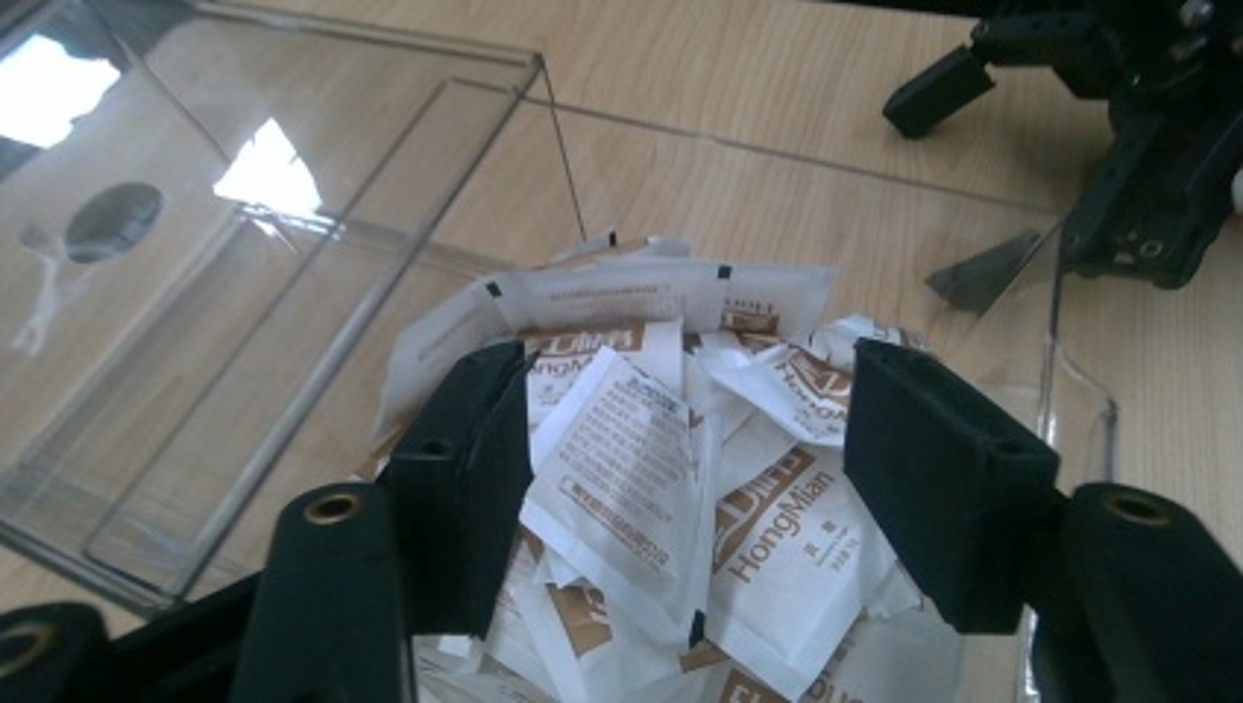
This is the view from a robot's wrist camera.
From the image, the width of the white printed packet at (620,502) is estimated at 1.6 inches.
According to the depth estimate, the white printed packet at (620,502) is 5.8 inches from the camera.
